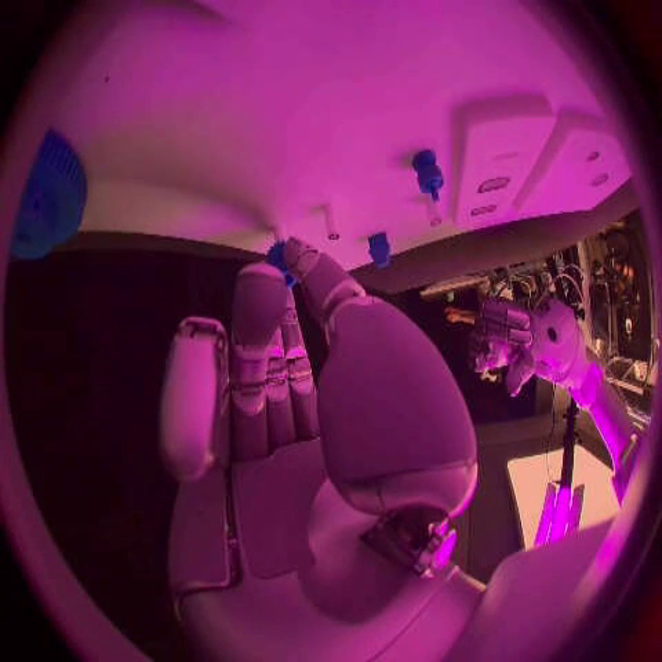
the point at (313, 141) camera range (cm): 6.4
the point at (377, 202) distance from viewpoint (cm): 11.6
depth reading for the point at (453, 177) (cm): 8.6
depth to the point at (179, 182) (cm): 6.0
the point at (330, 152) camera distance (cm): 7.1
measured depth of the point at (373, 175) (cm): 9.0
